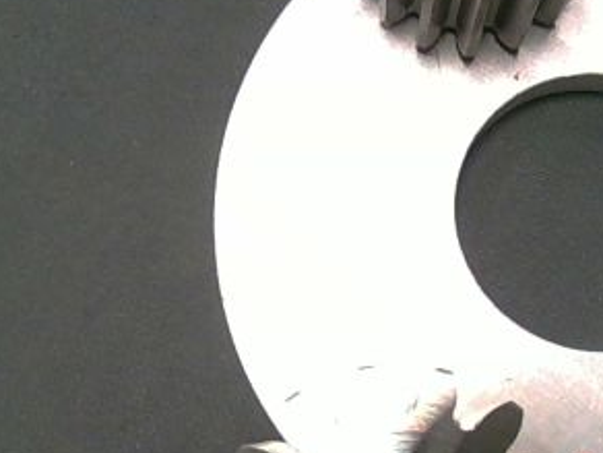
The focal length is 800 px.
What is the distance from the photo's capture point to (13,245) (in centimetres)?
15.4

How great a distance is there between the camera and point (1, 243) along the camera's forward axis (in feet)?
0.506

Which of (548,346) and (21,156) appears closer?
(548,346)

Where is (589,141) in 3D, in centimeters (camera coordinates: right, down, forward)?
(5.5, -1.6, 15.1)

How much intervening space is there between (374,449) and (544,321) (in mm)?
69

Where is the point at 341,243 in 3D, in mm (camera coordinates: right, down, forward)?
(7, 3, 144)

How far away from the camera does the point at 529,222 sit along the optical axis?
0.148 metres

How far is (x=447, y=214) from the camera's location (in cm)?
14.4

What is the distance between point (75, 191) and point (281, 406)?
58mm

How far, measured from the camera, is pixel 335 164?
14.7 centimetres

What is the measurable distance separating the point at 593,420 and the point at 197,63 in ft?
0.329

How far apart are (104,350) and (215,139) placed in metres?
0.045

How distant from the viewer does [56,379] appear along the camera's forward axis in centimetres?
14.7

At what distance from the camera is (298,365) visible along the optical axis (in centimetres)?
13.9

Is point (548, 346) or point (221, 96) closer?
point (548, 346)

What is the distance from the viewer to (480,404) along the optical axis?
0.135 m

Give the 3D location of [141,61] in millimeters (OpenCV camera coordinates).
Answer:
(-31, -32, 161)

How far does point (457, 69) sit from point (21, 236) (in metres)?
0.089

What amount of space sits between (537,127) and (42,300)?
0.328 ft

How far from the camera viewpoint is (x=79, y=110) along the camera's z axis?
159mm
